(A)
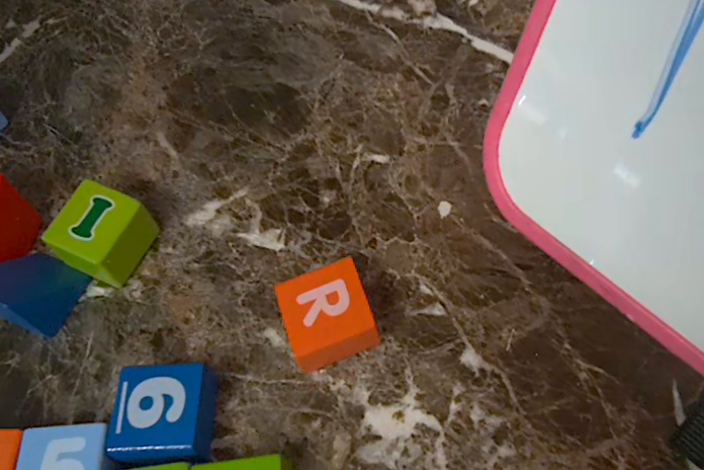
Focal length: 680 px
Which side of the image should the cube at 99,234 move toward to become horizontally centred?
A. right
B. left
A
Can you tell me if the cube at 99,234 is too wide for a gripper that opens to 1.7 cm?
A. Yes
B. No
A
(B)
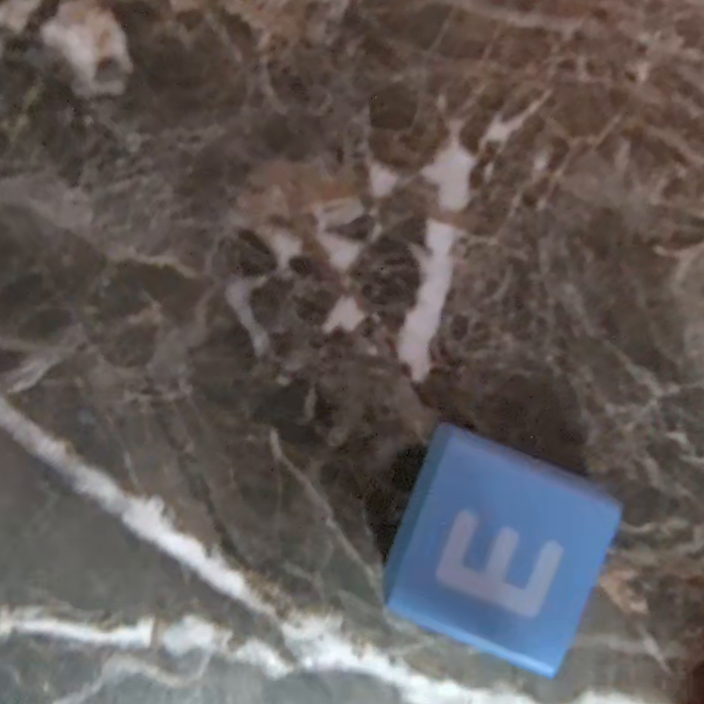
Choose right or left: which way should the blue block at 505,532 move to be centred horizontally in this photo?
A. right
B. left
B
